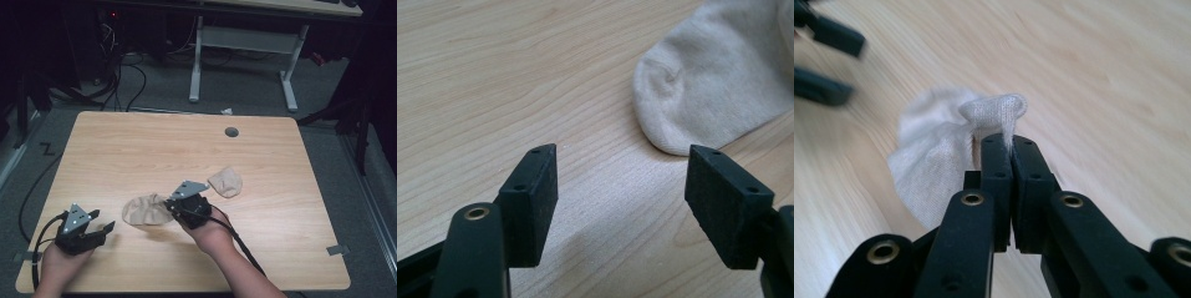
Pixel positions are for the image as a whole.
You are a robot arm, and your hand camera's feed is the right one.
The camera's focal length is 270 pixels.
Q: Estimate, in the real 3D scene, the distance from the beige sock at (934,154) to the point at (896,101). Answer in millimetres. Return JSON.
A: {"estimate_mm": 130}
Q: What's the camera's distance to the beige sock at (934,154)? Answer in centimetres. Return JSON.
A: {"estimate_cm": 12.9}
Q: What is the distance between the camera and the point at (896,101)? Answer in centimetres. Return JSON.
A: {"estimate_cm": 23.6}
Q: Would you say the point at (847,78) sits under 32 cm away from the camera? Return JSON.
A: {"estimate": true}
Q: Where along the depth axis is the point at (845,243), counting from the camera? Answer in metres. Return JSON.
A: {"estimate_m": 0.170}
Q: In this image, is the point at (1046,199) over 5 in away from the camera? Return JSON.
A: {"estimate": false}
